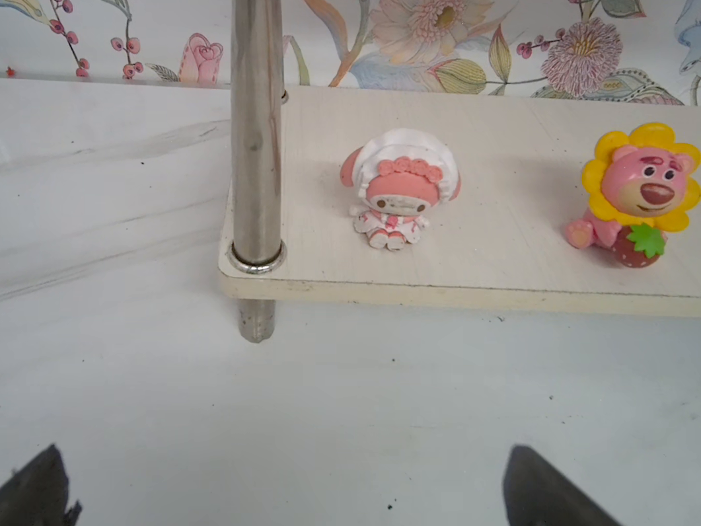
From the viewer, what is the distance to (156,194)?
1.128ft

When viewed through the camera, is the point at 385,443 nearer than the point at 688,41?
Yes

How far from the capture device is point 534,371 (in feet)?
0.965

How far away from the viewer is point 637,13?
0.533 m

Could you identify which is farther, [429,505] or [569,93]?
[569,93]

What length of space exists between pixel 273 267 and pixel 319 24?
0.361 metres

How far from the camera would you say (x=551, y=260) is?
0.263 m

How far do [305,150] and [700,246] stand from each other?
0.783 feet

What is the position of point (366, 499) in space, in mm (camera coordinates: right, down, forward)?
(5, 107, 231)

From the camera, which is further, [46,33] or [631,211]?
[46,33]

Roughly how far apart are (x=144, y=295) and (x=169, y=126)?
7.78 inches

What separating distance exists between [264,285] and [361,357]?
85 millimetres

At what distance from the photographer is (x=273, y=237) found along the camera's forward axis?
21.9 centimetres

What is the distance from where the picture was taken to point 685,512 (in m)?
0.257

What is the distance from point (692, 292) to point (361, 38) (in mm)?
386

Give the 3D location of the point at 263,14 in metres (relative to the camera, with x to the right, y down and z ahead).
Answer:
(-0.030, -0.079, 0.142)

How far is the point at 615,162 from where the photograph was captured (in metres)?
0.248

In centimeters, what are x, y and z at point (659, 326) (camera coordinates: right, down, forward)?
(20.1, 3.7, 33.3)

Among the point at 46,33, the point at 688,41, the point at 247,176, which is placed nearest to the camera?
the point at 247,176

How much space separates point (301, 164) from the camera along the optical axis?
0.945 ft

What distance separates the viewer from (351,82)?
0.534 m

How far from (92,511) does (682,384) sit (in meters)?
0.336

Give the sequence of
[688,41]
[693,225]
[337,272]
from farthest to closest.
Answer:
[688,41], [693,225], [337,272]
